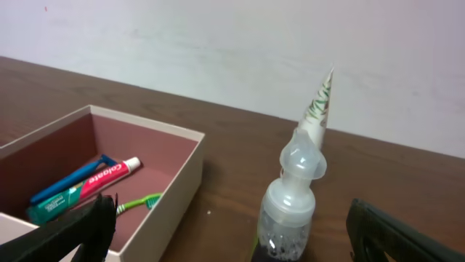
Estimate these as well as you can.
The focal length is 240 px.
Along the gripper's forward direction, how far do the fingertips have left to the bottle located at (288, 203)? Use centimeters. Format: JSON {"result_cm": 6.7}
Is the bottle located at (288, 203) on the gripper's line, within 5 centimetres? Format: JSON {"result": false}
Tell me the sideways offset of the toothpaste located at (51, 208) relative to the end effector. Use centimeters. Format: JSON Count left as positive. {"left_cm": 21.8}
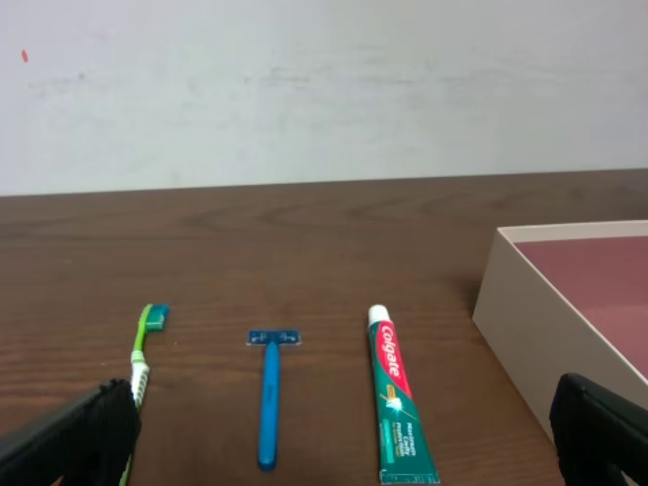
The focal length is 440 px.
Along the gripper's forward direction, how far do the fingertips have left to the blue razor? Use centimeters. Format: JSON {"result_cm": 20.8}
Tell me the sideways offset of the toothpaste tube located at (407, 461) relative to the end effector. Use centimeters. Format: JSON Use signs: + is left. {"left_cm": -4.3}
